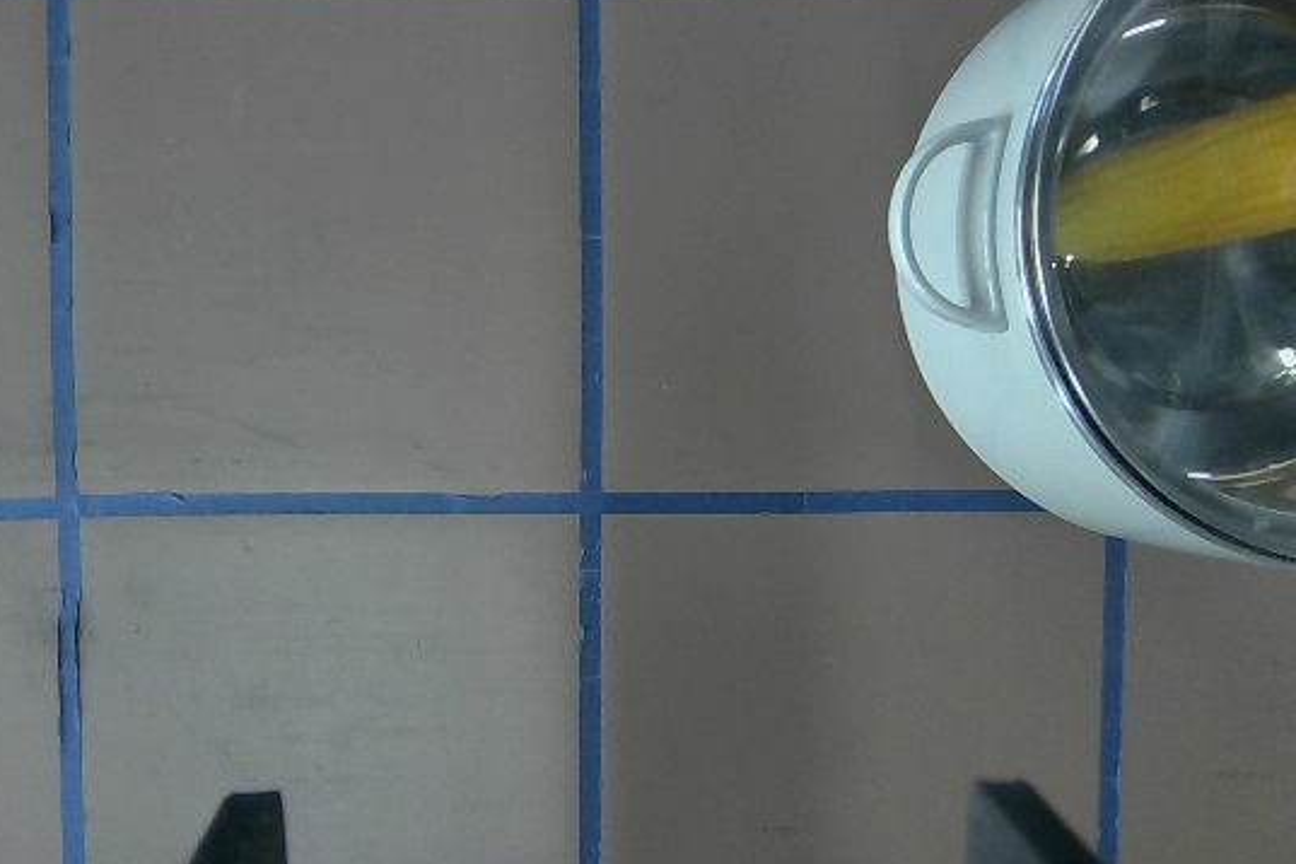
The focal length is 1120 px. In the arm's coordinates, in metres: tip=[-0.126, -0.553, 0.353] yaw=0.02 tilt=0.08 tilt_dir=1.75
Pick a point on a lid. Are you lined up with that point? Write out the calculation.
Lid: pixel (1159, 201)
Going straight down, the gripper lands at: (568, 516)
Offset right in the picture ≈ 0.221 m
Offset up in the picture ≈ 0.128 m
Picture right, in the arm's axes = (cos(yaw), sin(yaw)) = (cos(0.02), sin(0.02)) = (1.000, 0.020)
Picture up, in the arm's axes = (-sin(yaw), cos(yaw)) = (-0.020, 1.000)
Move = offset right × picture right + offset up × picture up = 0.221 × (1.000, 0.020) + 0.128 × (-0.020, 1.000) = (0.218, 0.132) m
New position = tip + move = (-0.126, -0.553) + (0.218, 0.132) = (0.092, -0.421) m
Distance to move = √(0.218² + 0.132²) = 0.255 m
Lined up (within 0.02 m)? 0.255 ≥ 0.02, so no
